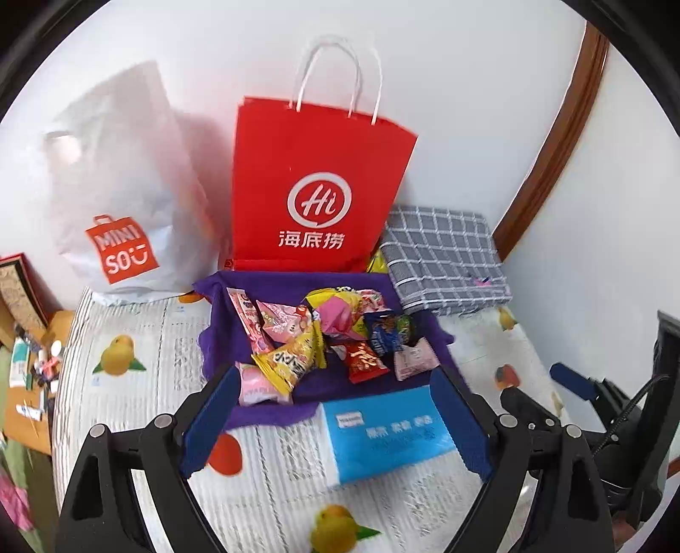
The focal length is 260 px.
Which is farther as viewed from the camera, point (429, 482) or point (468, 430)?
point (429, 482)

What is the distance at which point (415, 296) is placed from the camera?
403mm

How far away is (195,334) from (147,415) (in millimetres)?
131

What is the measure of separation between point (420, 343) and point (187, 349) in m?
0.332

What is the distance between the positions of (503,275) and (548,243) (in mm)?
184

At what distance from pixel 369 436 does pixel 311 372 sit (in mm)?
122

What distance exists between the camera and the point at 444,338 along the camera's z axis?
14.74 inches

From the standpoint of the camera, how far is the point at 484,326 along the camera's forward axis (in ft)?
1.559

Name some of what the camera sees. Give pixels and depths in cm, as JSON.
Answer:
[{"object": "blue tissue pack", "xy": [382, 429], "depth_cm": 23.8}, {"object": "white Miniso bag", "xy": [123, 204], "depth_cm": 19.8}, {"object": "fruit-print tablecloth", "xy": [127, 340], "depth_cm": 27.6}, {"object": "purple cloth", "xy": [221, 297], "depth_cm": 33.6}, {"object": "red paper bag", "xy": [314, 187], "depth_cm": 30.6}, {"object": "folded grey checked cloth", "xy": [442, 259], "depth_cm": 48.8}]

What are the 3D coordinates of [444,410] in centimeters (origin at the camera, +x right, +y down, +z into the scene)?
(4.3, 4.5, 9.0)

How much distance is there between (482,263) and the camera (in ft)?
1.764

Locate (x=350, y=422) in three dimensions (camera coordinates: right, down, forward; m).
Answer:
(0.015, 0.125, 0.237)

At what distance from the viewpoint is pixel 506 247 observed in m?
0.641

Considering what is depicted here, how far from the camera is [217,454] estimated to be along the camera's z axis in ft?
0.746

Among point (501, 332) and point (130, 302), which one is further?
point (501, 332)

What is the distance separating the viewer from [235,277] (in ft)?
1.189

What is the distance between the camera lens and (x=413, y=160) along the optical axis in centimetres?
43.0

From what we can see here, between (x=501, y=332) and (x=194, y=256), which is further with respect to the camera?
(x=501, y=332)
